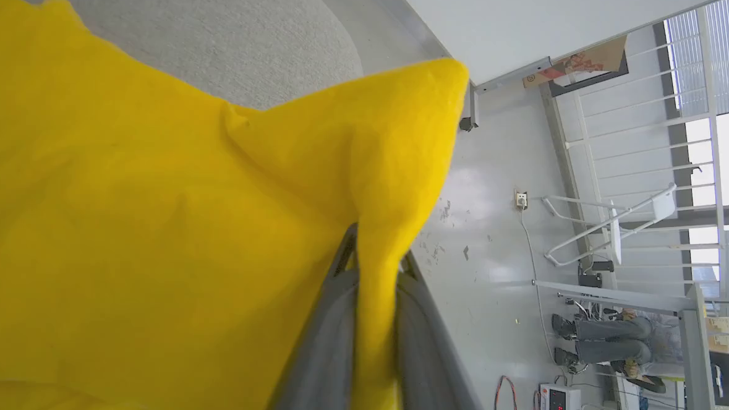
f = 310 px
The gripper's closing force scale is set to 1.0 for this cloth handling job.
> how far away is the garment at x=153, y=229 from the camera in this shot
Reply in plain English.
0.106 m from the camera.
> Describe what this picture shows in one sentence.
A dark gripper holds a large piece of yellow fabric up close, with a sideways view of a room behind it that has a pale floor, a white folding chair or rack, and a person's legs and shoes.
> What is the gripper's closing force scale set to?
The closing force scale is set to 1.0.
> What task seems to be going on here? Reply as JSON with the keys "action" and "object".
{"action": "gripping and lifting", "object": "yellow fabric"}
